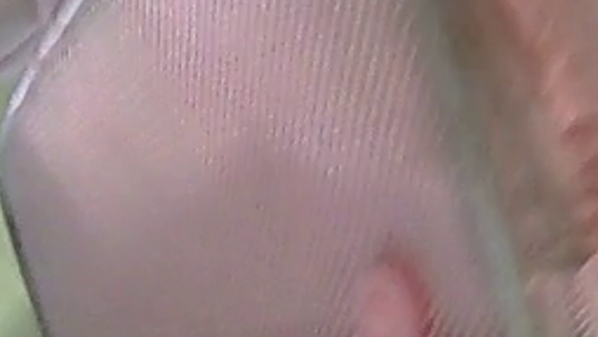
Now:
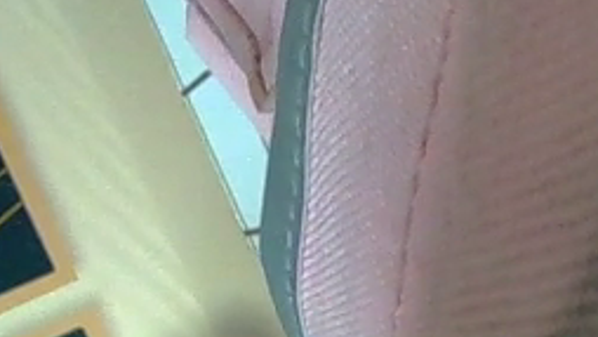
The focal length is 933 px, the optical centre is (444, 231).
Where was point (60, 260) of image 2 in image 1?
out of view
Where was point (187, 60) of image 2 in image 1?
hidden
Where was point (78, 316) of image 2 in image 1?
out of view
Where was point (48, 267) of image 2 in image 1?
out of view
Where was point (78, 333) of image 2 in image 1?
out of view
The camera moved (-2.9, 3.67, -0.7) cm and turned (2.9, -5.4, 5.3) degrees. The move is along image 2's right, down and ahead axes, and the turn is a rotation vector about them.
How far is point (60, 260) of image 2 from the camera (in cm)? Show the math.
In image 1: out of view, so can't triangulate
Estimated depth ~ 65.2 cm
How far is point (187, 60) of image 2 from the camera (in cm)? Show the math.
In image 1: hidden, so can't triangulate
Estimated depth ~ 57.9 cm
